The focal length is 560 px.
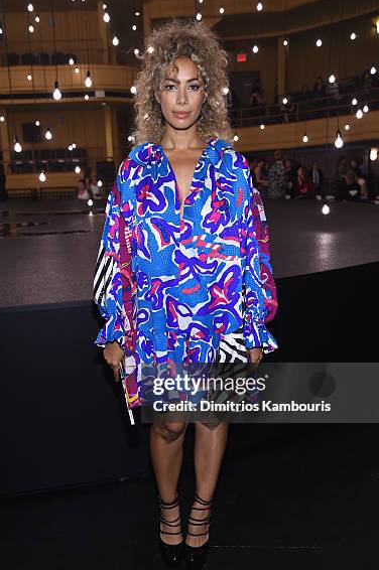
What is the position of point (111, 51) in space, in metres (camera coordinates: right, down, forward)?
(-2.52, -7.54, 18.07)

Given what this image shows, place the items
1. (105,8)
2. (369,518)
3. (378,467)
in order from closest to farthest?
(369,518), (378,467), (105,8)

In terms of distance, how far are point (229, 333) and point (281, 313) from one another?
0.86 m

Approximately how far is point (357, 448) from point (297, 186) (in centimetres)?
706

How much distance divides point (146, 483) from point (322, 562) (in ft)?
2.73

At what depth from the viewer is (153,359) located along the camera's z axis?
1.70 m

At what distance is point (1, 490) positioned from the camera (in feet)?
7.43

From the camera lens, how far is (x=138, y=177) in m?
1.67

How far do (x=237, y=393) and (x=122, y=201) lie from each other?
0.71 m

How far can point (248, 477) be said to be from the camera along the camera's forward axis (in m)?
2.40

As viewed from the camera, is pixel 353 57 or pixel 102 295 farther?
pixel 353 57

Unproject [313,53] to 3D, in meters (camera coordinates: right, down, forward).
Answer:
(4.32, -8.03, 19.42)

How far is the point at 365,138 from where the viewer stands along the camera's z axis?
13842 mm

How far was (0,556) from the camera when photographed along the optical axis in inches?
75.3

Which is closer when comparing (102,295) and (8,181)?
(102,295)

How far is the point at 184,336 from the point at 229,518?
0.86 meters

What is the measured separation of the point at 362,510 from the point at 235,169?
1.39 meters

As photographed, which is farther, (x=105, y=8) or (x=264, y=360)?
(x=105, y=8)

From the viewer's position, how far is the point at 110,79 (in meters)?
17.2

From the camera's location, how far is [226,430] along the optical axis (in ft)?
6.06

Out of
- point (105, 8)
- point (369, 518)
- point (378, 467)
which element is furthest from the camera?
point (105, 8)

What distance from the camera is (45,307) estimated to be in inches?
84.8

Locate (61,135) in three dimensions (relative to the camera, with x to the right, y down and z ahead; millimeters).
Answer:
(-4499, -5281, 19701)
